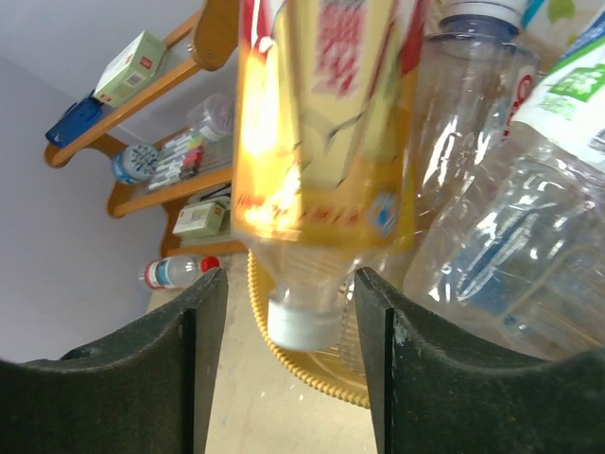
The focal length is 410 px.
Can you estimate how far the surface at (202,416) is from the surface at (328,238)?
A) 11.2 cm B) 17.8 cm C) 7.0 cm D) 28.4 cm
C) 7.0 cm

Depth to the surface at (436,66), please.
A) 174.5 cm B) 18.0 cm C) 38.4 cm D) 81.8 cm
B) 18.0 cm

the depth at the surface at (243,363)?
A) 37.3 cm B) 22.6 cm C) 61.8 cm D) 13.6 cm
C) 61.8 cm

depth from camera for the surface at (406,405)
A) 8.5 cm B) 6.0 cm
A) 8.5 cm

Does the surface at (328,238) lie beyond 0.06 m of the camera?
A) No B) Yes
B) Yes

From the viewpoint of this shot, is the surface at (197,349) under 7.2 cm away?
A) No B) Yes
A) No

